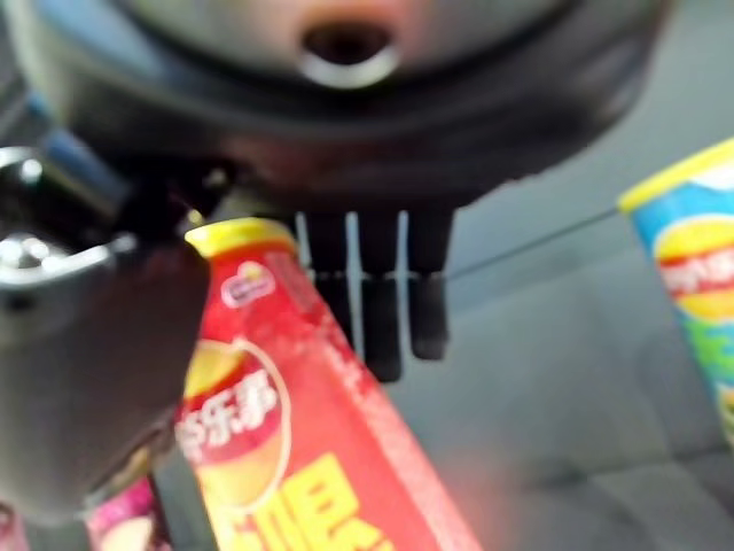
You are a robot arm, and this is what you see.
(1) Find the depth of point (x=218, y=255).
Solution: I'd say 8.6cm.
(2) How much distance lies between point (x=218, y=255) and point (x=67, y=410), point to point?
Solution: About 4.2cm, straight-line.
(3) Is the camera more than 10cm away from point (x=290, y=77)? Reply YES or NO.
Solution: NO
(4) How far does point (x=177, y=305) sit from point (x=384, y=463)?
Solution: About 5.8cm.
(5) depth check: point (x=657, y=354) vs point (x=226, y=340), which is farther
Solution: Looks like point (x=657, y=354).
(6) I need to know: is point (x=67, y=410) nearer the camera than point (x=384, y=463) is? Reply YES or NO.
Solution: YES
